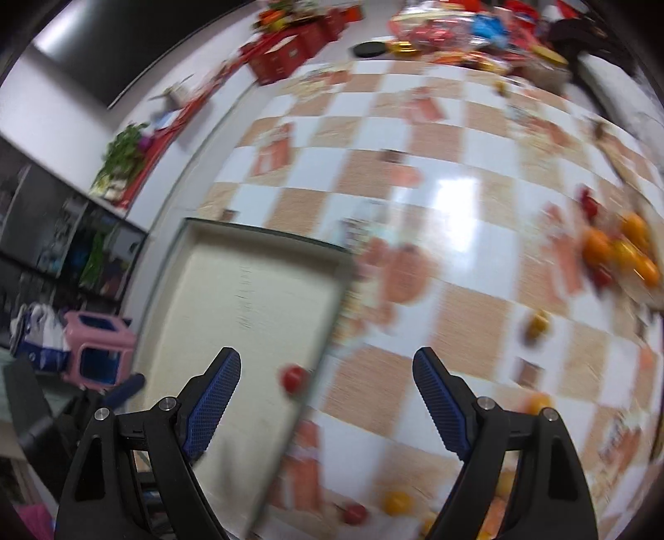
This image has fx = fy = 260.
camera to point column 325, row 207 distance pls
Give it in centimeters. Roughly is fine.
25 centimeters

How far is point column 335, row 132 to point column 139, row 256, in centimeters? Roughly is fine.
146 centimeters

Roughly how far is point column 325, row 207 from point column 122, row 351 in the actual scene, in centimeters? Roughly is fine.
122 centimeters

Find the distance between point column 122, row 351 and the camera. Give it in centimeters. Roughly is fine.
89 centimeters

